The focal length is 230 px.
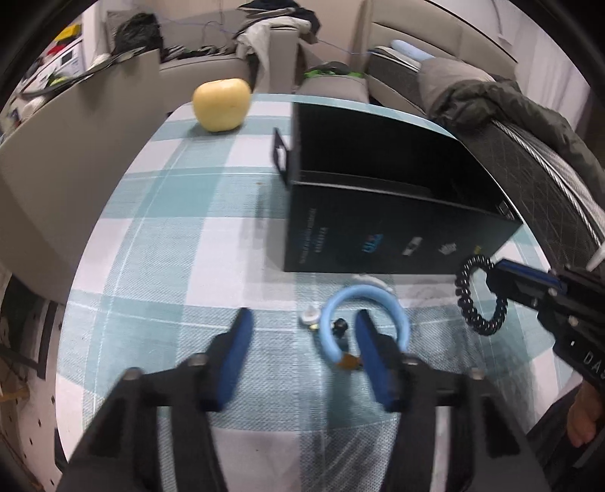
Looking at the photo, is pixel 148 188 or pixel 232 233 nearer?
pixel 232 233

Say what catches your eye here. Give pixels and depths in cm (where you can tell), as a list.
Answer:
- light blue bracelet (363, 299)
- teal checked tablecloth (170, 227): 16.5 cm
- yellow apple (221, 104): 21.5 cm

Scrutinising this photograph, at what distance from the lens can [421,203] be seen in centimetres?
10.4

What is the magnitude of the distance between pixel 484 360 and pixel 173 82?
59.55 inches

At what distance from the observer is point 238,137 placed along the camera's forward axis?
0.253 metres

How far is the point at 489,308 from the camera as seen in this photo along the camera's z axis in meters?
0.155

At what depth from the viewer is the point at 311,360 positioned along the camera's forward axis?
0.124 metres

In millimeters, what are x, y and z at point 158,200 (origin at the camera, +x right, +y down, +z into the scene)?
(-132, -52, 180)

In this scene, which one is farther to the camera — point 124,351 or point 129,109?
point 129,109

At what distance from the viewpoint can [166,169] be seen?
0.680ft

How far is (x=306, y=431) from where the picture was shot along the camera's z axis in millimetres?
99

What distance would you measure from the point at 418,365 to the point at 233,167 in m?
0.224

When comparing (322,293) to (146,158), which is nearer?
(322,293)

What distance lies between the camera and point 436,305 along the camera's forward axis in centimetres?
15.2

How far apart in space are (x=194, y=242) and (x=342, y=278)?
0.361ft

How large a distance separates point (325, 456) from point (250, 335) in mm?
81

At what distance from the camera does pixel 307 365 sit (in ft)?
0.399

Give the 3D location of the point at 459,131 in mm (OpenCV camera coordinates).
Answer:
(549, -438, 583)
